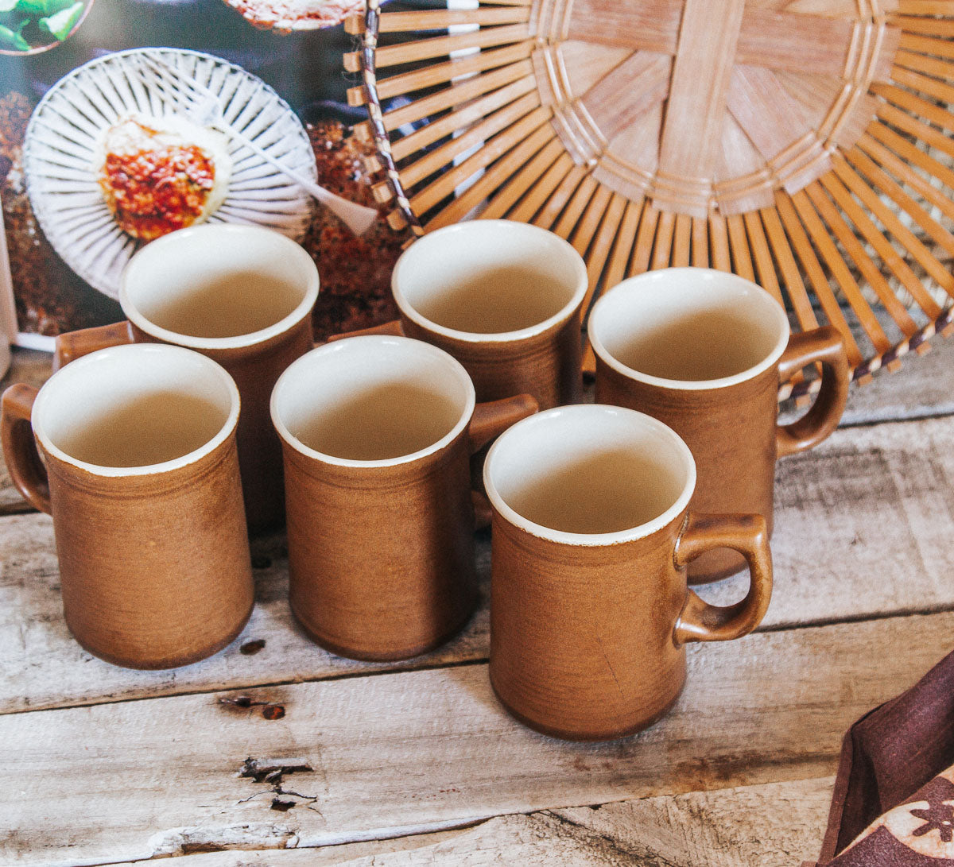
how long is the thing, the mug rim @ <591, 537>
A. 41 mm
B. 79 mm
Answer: B. 79 mm
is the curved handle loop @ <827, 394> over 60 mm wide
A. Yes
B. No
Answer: B. No
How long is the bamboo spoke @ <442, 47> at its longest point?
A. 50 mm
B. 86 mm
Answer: B. 86 mm
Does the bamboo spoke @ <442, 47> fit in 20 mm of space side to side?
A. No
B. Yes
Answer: B. Yes
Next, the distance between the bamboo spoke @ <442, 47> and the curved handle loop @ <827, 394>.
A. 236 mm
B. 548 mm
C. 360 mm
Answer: A. 236 mm
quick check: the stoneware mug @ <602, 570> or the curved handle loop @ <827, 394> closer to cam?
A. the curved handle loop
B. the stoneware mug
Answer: B. the stoneware mug
